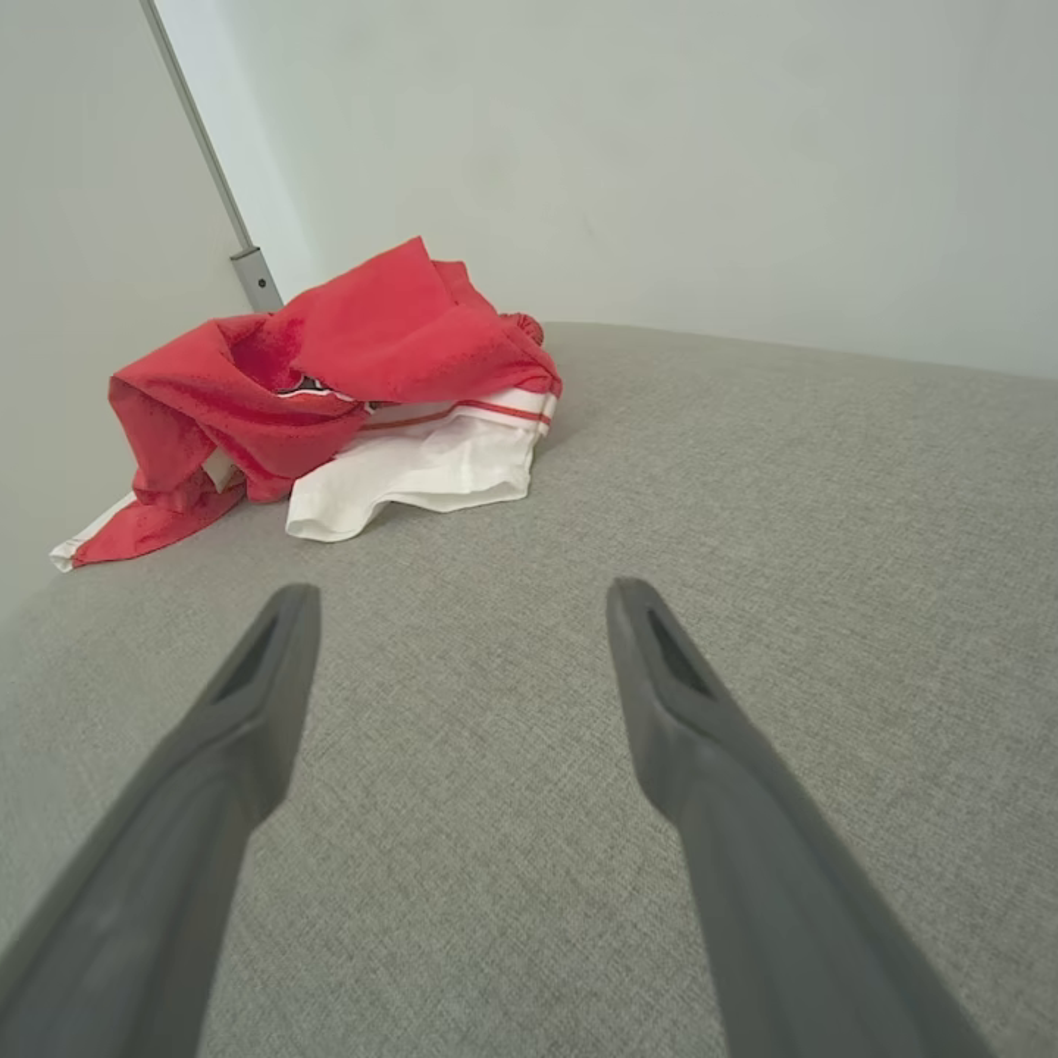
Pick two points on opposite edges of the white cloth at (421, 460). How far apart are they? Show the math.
Physical size ≈ 13.0 cm
Edge pixels: (293, 490), (545, 432)
Size in the image = √((545 − 293)² + (490 − 432)²) = 259 px
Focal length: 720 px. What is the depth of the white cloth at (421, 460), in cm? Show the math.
Depth = focal length × physical size ÷ size in the image = 720 × 13.0 ÷ 259 = 36.1 cm
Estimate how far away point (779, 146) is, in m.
0.525
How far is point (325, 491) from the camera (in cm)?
36.3
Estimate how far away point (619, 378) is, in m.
0.429
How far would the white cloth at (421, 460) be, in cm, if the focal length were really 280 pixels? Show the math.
Depth = focal length × physical size ÷ size in the image = 280 × 13.0 ÷ 259 = 14.1 cm
